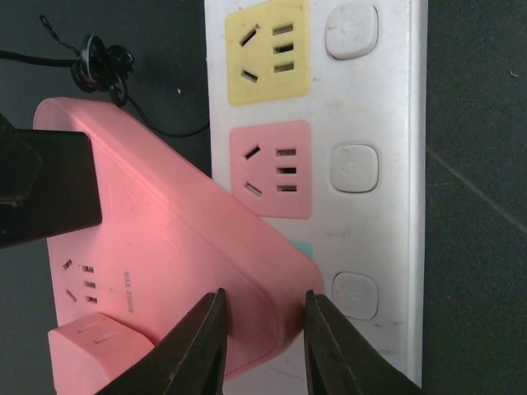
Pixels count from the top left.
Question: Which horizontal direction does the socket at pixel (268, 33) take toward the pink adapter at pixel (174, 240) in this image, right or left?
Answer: left

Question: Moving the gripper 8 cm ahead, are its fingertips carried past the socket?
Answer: yes

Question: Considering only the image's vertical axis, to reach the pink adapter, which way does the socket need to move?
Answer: down

